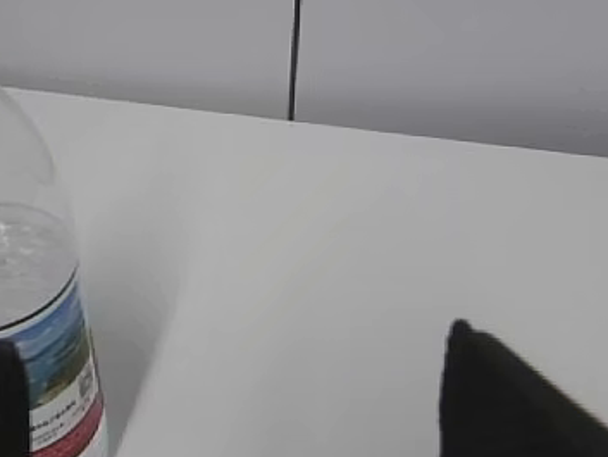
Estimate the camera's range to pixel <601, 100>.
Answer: Depth: 55.7cm.
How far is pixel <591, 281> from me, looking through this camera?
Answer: I'd say 47.2cm.
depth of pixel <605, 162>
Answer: 55.0cm from the camera.
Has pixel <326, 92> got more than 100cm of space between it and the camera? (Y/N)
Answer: N.
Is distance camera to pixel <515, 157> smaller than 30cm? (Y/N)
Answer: N.
